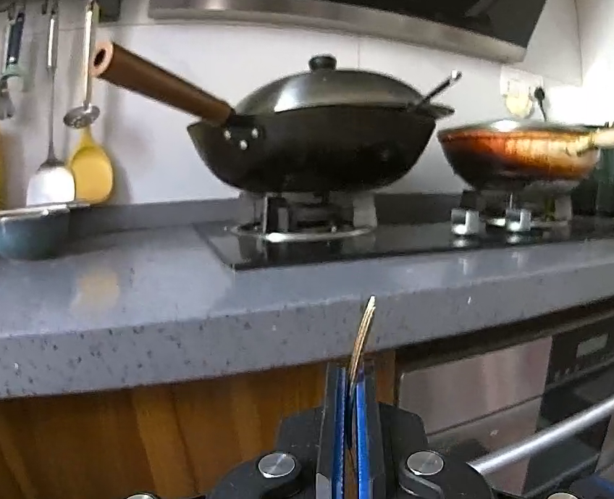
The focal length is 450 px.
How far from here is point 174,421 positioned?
1.004 feet

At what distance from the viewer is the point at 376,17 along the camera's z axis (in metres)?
0.845

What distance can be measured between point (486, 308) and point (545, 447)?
0.662 ft

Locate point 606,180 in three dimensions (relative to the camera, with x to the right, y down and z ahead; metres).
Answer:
(0.771, -0.189, 0.961)

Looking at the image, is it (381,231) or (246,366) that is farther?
(381,231)

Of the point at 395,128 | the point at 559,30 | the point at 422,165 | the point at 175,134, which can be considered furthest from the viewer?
the point at 559,30

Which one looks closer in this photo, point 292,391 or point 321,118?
point 292,391

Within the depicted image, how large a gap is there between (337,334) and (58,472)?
0.249 m

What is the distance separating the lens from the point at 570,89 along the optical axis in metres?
1.134

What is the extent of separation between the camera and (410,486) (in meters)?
0.073

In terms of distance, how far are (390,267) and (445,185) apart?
2.313ft

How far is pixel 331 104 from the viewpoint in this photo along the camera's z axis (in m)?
0.469

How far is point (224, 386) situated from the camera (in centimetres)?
31.5

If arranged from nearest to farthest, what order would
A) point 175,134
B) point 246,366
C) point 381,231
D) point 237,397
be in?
point 246,366 < point 237,397 < point 381,231 < point 175,134

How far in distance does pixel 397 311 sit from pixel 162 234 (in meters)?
0.474

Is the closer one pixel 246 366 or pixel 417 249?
pixel 246 366

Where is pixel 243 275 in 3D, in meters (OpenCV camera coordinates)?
(-0.055, 0.022, 0.383)

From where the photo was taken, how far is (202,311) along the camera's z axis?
0.288 m

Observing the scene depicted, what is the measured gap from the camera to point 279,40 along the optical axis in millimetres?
851

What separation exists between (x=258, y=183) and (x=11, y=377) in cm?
37.8

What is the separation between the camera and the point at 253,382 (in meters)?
0.323

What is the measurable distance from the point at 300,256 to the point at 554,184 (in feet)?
1.649

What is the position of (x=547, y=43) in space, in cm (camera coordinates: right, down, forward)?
(69.8, -62.8, 108.6)
